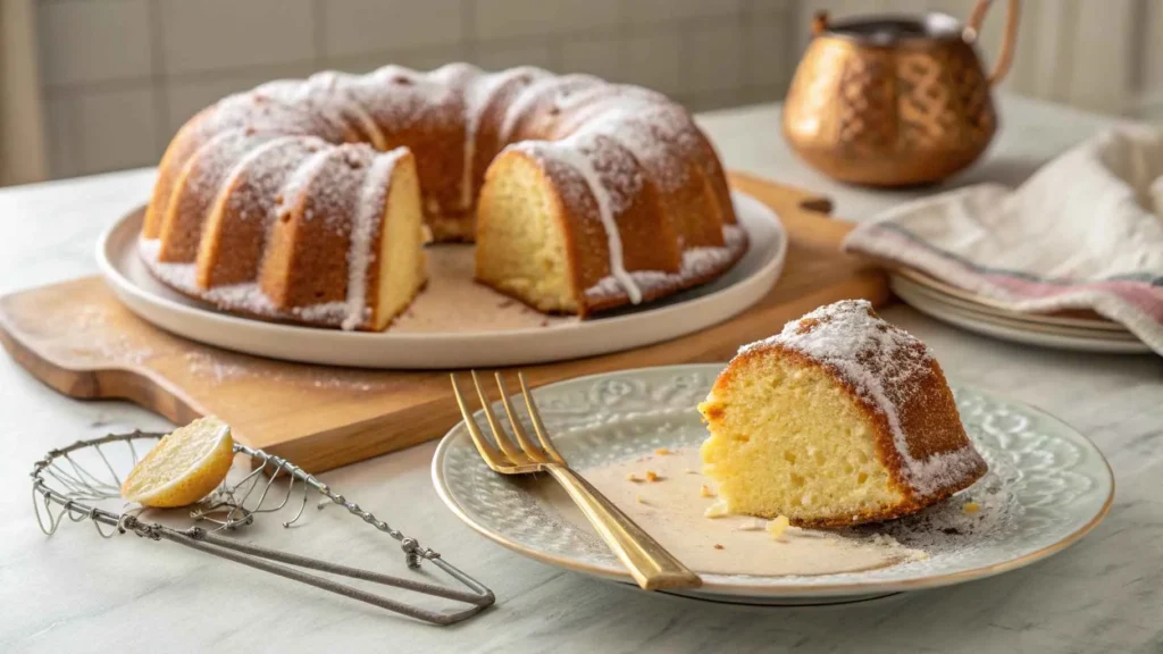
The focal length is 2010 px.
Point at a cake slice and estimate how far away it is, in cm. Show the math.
Position in the image: (836, 424)
Edge pixels: (706, 421), (964, 430)
Apparent size = √((964 − 706)² + (430 − 421)²) = 258 px
True size ≈ 8.7 cm
Distance = focal length × true size ÷ apparent size = 2010 × 8.7 ÷ 258 = 67.8 cm
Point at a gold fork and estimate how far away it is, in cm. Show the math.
Position in the image: (577, 488)
Edge pixels: (451, 375), (695, 587)
Apparent size = √((695 − 451)² + (587 − 375)²) = 323 px
True size ≈ 10.4 cm
Distance = focal length × true size ÷ apparent size = 2010 × 10.4 ÷ 323 = 64.7 cm
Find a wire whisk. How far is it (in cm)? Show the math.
Position in the image: (234, 509)
Edge pixels: (35, 467), (492, 593)
Apparent size = √((492 − 35)² + (593 − 467)²) = 474 px
True size ≈ 16.9 cm
Distance = focal length × true size ÷ apparent size = 2010 × 16.9 ÷ 474 = 71.7 cm
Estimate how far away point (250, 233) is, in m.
0.875
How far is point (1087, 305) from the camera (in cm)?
82.9
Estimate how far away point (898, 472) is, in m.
0.659
